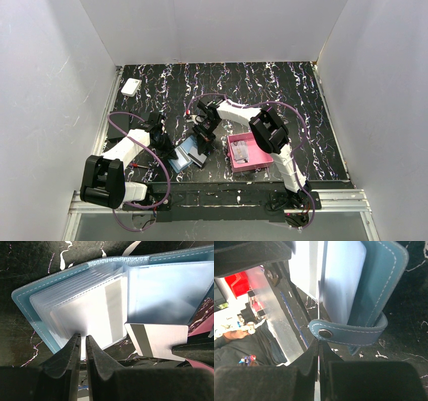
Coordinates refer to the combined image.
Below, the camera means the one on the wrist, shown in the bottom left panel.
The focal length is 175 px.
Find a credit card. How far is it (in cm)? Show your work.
Location: (157, 339)
Edge pixels: (132, 341), (185, 343)
Apparent size = √((185 - 132)² + (343 - 341)²) = 53 px
True size ≈ 5.2 cm
Distance = focal length · true size / apparent size = 175 · 5.2 / 53 = 17.2 cm
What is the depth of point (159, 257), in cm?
11.9
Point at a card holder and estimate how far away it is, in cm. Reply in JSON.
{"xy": [159, 287], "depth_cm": 13.6}
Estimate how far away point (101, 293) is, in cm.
12.4
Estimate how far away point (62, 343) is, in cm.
14.9
